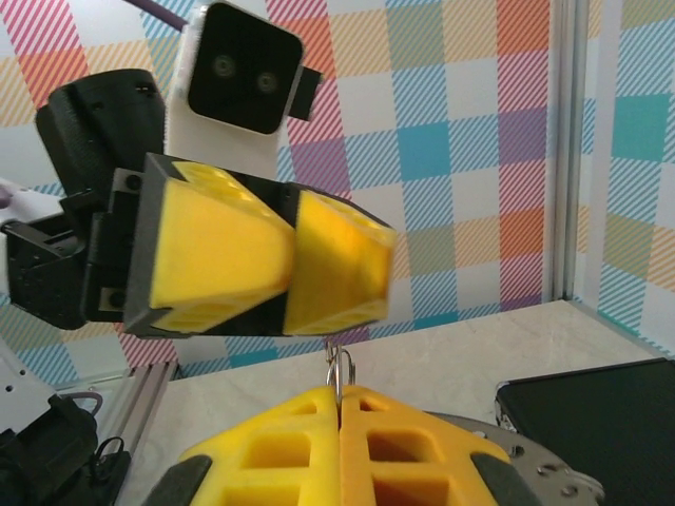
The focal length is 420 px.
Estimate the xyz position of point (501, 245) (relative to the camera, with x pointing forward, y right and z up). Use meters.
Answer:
(0.764, 0.312, 0.017)

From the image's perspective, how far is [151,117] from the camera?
0.217 metres

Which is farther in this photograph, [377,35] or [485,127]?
[485,127]

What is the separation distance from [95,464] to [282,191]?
47.7 cm

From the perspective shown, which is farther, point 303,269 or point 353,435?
point 303,269

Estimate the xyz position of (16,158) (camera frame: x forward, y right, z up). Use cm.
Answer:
(60.3, -46.4, 14.1)

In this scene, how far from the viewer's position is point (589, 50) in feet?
2.107

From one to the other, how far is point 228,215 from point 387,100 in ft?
1.989

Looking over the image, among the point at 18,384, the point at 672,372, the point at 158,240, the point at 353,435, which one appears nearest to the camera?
the point at 353,435

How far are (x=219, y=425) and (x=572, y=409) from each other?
0.428m

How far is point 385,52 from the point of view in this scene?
629 mm

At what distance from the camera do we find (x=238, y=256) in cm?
10.2

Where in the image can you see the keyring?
(336, 367)

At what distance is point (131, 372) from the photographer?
0.718m

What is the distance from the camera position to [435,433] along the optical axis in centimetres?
6.9

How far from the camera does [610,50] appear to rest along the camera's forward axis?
0.605 m

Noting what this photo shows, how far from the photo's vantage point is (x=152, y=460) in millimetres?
518

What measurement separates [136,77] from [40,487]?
36.8 centimetres
